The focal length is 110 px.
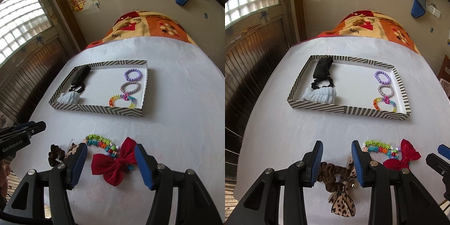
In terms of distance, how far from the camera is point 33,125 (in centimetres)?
14.7

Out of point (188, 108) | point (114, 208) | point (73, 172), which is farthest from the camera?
point (188, 108)

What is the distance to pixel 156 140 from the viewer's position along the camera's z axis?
0.22m

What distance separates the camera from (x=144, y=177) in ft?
0.25

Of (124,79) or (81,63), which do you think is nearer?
(124,79)

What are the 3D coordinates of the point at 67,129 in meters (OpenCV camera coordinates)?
(-0.135, 0.049, 0.298)

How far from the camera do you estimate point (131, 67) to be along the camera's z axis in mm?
387

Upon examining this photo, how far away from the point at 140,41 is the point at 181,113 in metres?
0.38

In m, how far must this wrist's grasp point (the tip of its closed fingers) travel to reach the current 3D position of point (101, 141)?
0.12

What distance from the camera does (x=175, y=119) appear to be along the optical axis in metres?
0.23

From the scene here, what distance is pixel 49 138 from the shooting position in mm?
296

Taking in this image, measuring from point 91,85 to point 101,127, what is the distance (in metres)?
0.19

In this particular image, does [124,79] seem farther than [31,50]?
No

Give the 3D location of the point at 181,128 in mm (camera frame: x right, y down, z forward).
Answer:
(167, 35, 216)

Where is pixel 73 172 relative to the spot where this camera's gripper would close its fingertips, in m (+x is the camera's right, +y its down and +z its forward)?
(-0.029, 0.003, -0.057)

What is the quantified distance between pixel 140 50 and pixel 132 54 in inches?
1.48

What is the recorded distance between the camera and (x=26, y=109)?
0.45 meters

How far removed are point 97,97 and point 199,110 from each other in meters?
0.32

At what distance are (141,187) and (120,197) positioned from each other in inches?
1.90

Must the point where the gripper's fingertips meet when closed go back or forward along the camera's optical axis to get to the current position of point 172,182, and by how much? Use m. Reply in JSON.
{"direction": "back", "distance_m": 0.073}

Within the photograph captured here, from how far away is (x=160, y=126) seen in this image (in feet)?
0.77

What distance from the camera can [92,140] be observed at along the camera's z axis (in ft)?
0.80

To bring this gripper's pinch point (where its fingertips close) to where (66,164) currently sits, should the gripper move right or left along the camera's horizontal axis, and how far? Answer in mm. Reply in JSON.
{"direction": "left", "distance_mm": 38}

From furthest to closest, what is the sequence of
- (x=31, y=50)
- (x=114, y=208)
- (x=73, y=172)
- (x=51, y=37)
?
(x=51, y=37) → (x=31, y=50) → (x=114, y=208) → (x=73, y=172)

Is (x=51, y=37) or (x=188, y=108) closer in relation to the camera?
(x=188, y=108)

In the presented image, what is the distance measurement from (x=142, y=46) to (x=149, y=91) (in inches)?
10.15

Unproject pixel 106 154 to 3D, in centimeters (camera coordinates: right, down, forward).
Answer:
(-1.4, 9.5, 22.7)
